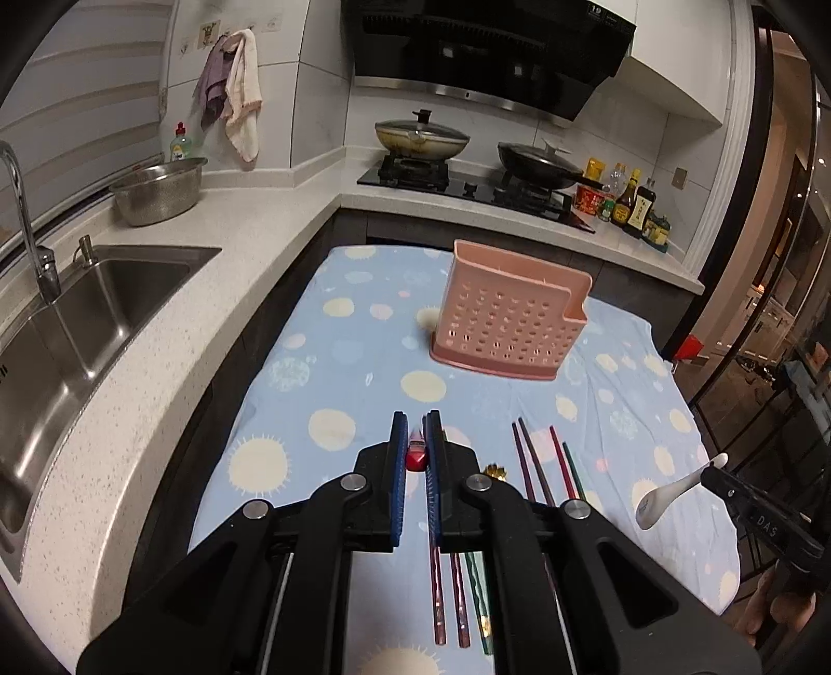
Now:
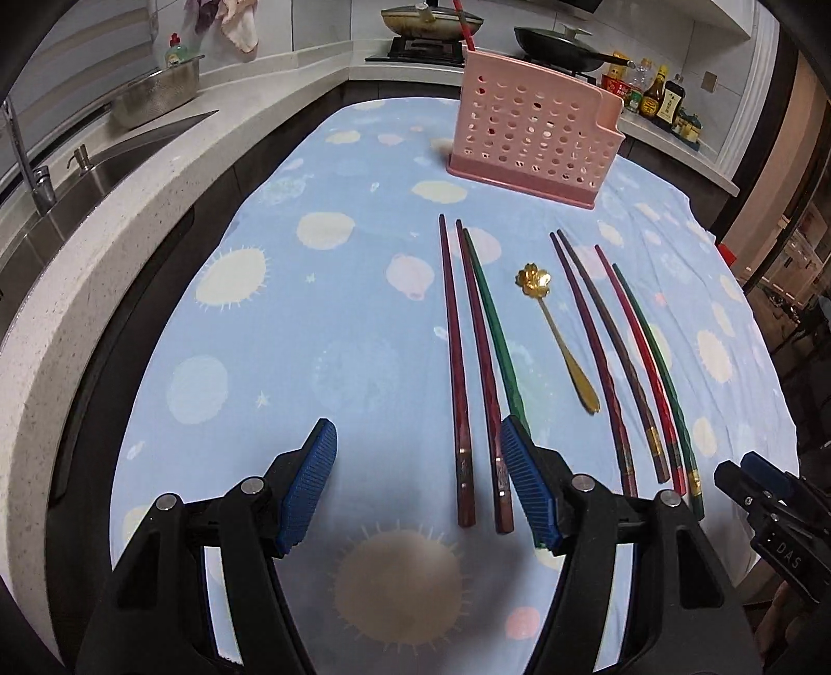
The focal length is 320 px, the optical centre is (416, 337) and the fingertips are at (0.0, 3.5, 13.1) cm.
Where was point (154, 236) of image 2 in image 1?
[184, 417]
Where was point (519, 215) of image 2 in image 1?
[488, 406]
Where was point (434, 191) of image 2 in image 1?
[418, 386]
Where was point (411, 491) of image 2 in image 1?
[405, 626]
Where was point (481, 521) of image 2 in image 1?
[450, 641]
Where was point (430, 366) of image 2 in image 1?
[416, 549]
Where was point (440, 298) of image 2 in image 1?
[423, 499]
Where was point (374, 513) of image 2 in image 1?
[378, 637]
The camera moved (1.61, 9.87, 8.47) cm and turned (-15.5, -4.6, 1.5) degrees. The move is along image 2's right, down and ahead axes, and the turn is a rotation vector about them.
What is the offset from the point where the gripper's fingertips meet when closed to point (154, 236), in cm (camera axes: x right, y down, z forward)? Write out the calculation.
Same point in image 1: (184, 417)
Lens distortion: too large to triangulate
Depth by eye: about 19.3 cm
Right of the camera: about -22.2 cm
Down from the camera: about -8.5 cm
From the fingertips = (right, down, depth) - fingertips = (-22.2, -8.5, 19.3) - (0.0, 3.5, 13.1) = (-22.2, -12.0, 6.2) cm
Between the fingers? no
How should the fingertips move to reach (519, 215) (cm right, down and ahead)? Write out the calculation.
Same point in image 1: (488, 406)
Lens distortion: too large to triangulate
Depth by eye: about 28.6 cm
Right of the camera: about 10.1 cm
Down from the camera: about -11.9 cm
From the fingertips = (right, down, depth) - fingertips = (10.1, -11.9, 28.6) - (0.0, 3.5, 13.1) = (10.1, -15.4, 15.5) cm
Between the fingers? no
